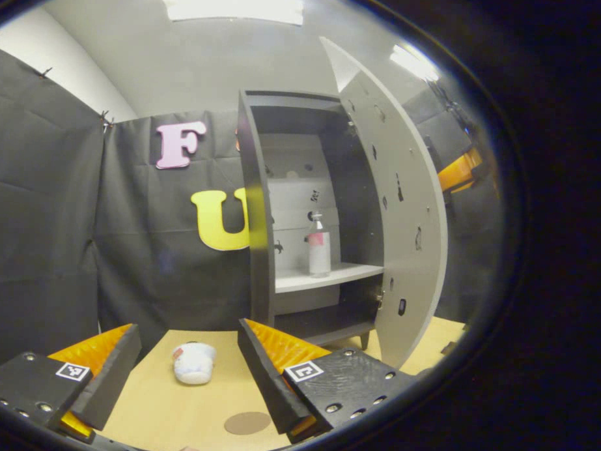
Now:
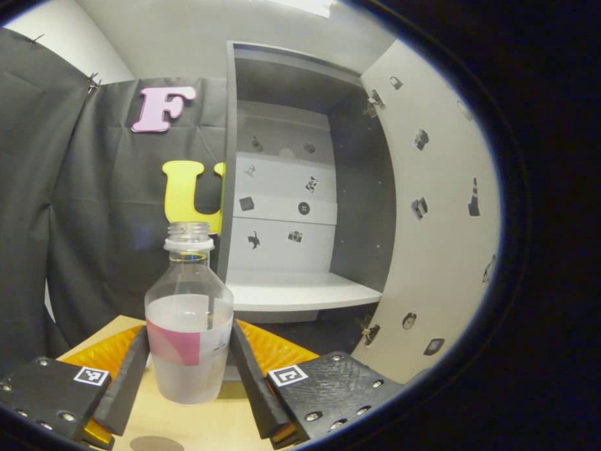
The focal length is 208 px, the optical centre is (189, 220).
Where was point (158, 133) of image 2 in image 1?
[181, 168]
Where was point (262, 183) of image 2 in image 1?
[277, 201]
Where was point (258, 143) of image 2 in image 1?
[269, 170]
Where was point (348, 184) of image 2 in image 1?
[342, 192]
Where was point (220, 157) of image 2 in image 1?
[239, 184]
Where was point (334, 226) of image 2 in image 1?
[338, 226]
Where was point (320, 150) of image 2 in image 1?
[317, 168]
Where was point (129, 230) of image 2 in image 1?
[172, 254]
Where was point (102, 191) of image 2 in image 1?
[141, 223]
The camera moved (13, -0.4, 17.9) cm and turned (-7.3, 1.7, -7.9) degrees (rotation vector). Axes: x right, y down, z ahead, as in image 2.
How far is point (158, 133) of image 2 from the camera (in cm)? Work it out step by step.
Match in image 1: (181, 168)
Lens distortion: too large to triangulate
Depth by eye: about 96.1 cm
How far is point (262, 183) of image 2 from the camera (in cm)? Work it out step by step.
Match in image 1: (277, 201)
Lens distortion: too large to triangulate
Depth by eye: about 63.2 cm
